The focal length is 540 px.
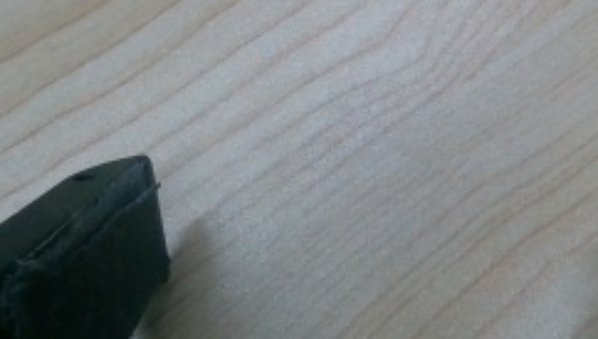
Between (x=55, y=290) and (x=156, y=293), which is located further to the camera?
(x=156, y=293)

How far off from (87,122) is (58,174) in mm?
12

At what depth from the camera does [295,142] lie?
0.361 feet

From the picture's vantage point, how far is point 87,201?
0.247ft

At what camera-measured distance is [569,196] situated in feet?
0.317

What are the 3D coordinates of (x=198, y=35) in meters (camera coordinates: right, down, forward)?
(-0.021, -0.030, 0.125)

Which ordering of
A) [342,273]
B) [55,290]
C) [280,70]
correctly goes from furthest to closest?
[280,70]
[342,273]
[55,290]

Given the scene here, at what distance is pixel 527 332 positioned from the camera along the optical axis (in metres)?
0.088

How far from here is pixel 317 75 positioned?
0.380 ft

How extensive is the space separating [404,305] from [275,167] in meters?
0.037

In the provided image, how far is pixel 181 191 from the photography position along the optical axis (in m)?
0.109

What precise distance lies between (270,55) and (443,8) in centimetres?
4.0

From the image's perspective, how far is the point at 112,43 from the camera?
12.7cm

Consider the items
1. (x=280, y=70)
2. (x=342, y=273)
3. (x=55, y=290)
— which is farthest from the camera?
(x=280, y=70)

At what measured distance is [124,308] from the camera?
0.079 m

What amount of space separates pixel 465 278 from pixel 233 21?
76mm

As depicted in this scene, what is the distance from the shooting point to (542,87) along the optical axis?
0.107 meters

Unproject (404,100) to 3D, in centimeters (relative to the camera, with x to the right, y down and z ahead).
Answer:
(2.2, -1.4, 11.1)

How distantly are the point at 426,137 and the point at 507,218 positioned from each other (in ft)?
0.075

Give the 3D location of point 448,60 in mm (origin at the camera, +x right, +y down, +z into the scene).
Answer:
(32, -24, 113)

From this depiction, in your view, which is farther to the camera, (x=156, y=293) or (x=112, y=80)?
(x=112, y=80)

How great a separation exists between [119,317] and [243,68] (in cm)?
6.0

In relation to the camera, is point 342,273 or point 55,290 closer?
point 55,290
